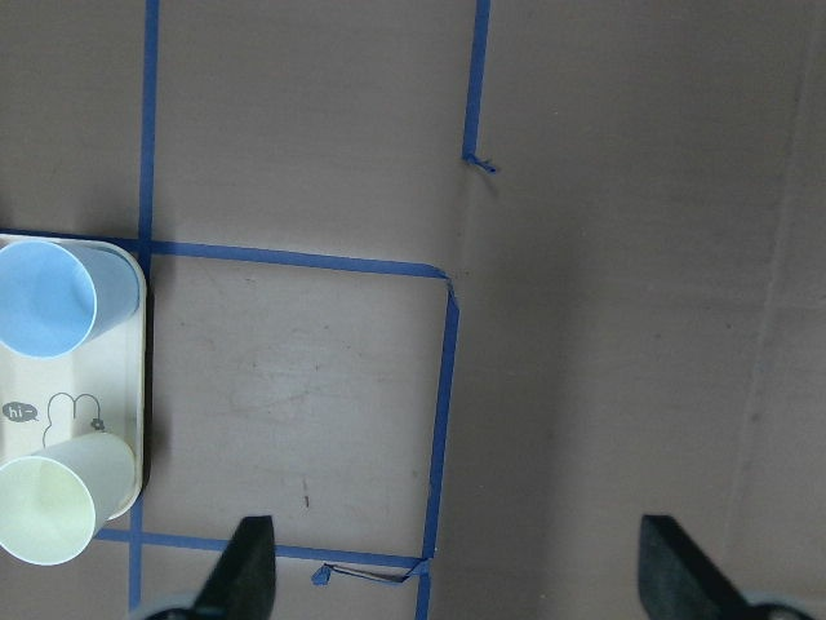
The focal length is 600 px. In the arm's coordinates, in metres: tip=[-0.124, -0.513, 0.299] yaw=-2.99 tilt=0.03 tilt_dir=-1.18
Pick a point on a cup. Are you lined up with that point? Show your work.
Cup: pixel (65, 490)
Going straight down, the gripper lands at: (438, 353)
Error right in the image: about -0.294 m
Error up in the image: about -0.100 m
Image right, in the arm's axes = (cos(yaw), sin(yaw)) = (cos(-2.99), sin(-2.99)) = (-0.989, -0.151)
Image up, in the arm's axes = (-sin(yaw), cos(yaw)) = (0.151, -0.989)
Move = error right * image right + error up * image up = -0.294 * (-0.989, -0.151) + (-0.100) * (0.151, -0.989) = (0.276, 0.143) m
Goal = tip + move = (-0.124, -0.513) + (0.276, 0.143) = (0.152, -0.370) m
Distance to move = sqrt(0.276^2 + 0.143^2) = 0.311 m
Lined up (within 0.02 m)? 0.311 >= 0.02, so no
